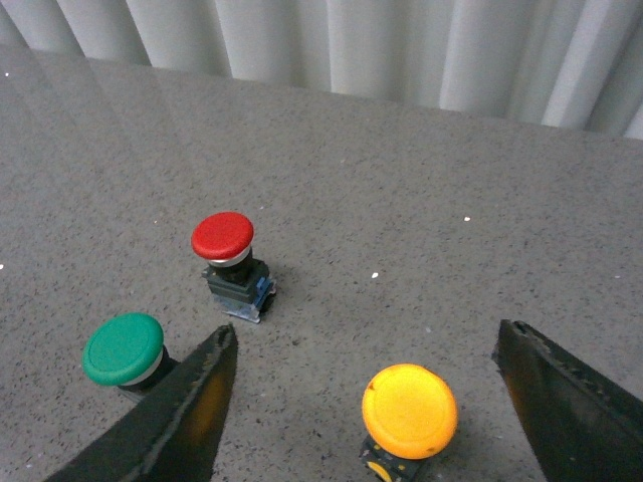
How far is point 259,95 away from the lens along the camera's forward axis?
534mm

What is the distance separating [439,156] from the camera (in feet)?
1.350

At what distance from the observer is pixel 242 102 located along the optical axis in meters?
0.524

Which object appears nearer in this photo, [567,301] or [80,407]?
[80,407]

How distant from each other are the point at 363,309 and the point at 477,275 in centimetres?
9.3

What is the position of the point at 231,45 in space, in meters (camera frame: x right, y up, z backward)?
(-0.124, 0.276, -0.548)

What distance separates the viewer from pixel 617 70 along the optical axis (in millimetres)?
413

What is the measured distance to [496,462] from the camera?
216mm

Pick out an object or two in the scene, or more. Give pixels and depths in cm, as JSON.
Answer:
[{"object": "yellow button", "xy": [408, 410], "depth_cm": 16.3}]

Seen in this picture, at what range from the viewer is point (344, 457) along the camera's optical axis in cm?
22.3

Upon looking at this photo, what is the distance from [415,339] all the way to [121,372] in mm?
178

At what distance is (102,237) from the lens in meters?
0.361

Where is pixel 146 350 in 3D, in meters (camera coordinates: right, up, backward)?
(-0.084, -0.050, -0.191)

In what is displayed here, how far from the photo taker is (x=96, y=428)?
243 mm

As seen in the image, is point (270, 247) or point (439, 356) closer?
point (439, 356)

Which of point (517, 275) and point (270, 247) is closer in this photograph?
point (517, 275)

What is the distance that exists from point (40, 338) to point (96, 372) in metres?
0.146

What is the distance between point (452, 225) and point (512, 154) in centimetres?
12.9
